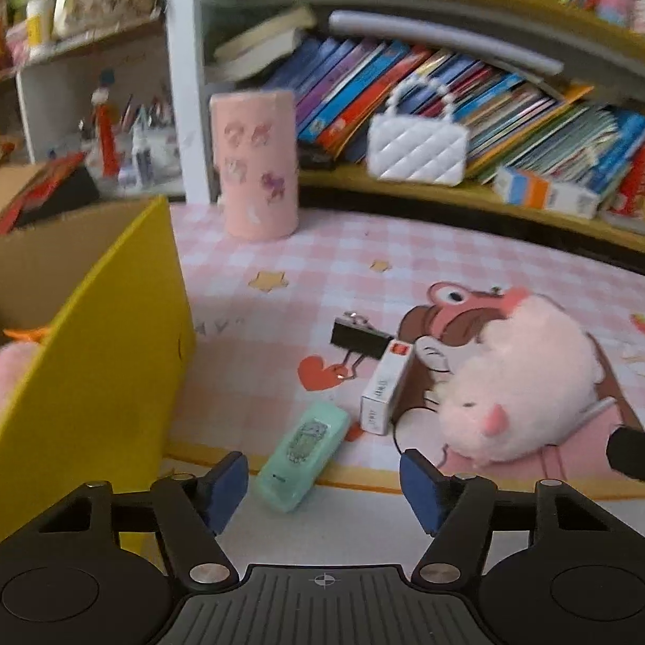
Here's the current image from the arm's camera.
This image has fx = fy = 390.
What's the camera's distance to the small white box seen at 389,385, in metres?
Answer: 0.226 metres
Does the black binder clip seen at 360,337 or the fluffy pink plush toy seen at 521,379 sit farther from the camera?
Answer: The black binder clip
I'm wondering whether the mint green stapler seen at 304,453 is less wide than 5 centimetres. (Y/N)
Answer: Y
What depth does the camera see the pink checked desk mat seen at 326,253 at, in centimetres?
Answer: 39.9 centimetres
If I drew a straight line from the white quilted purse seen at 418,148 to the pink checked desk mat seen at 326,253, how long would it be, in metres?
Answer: 0.195 metres
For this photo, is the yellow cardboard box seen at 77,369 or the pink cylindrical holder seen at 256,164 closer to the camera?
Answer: The yellow cardboard box
